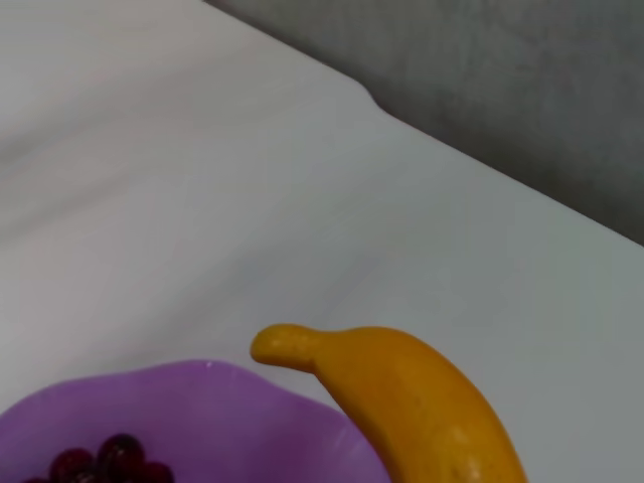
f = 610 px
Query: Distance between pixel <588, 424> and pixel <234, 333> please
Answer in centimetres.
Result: about 21.3 cm
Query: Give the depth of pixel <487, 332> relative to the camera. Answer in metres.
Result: about 0.396 m
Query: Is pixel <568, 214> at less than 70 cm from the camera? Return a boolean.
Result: true
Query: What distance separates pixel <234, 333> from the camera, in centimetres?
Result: about 37.3 cm
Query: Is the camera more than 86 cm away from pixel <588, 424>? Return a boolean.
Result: false
